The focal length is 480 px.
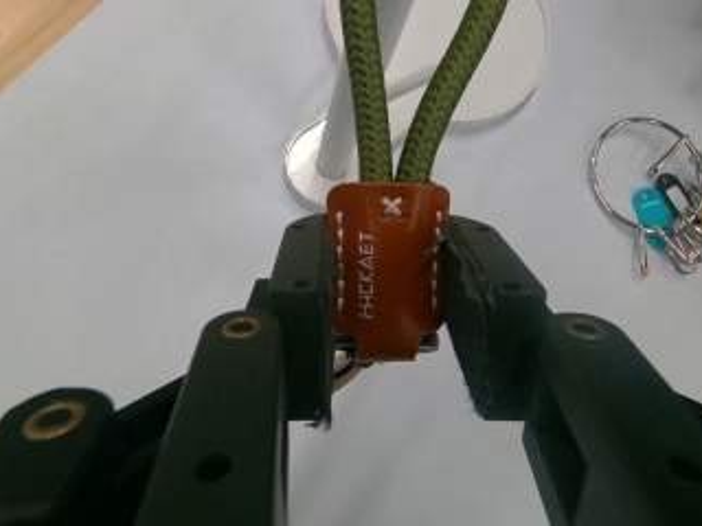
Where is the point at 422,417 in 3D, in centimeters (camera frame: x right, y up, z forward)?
(4.3, -9.4, 28.8)

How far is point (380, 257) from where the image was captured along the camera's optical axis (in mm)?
92

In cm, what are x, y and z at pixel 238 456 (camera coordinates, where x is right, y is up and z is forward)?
(-1.2, -2.1, 5.1)

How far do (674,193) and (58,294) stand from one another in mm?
419

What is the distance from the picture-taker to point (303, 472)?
0.270m

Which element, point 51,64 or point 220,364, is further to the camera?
point 51,64

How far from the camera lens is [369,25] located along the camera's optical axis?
9.0cm

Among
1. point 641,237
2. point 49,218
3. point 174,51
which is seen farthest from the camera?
point 641,237

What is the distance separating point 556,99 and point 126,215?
1.019 feet

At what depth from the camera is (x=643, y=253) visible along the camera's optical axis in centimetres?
33.6

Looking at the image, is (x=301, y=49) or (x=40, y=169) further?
(x=301, y=49)

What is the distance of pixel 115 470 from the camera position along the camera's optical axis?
2.42 inches

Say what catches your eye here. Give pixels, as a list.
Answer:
- green cord key strap (433, 110)

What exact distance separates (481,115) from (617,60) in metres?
0.144

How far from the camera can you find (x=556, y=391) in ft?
0.220

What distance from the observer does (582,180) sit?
0.344 metres

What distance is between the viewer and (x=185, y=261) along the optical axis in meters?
0.282

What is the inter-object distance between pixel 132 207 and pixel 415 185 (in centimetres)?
24.0
